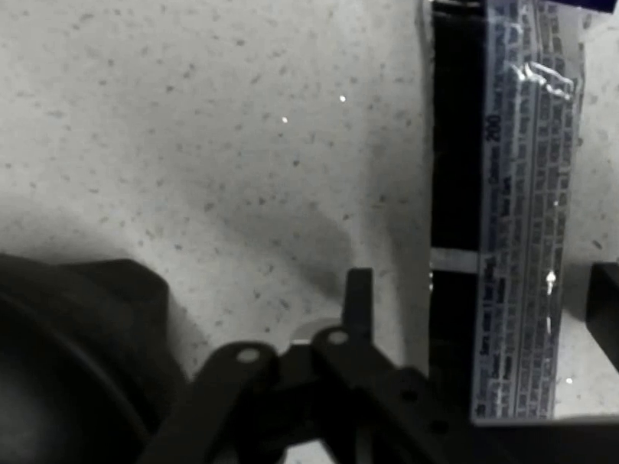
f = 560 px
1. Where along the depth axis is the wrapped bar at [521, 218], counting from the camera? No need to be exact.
~14 cm
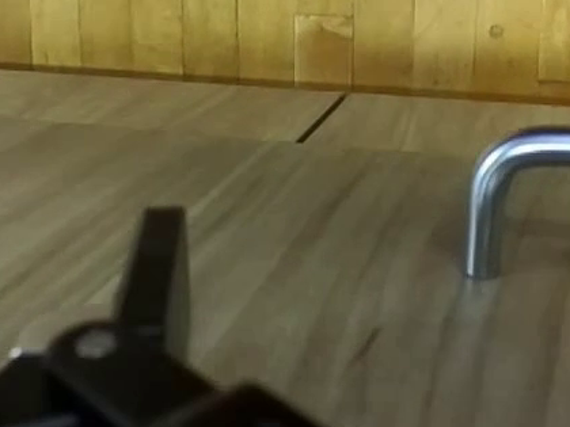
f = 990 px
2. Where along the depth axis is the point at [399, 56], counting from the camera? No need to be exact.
~92 cm
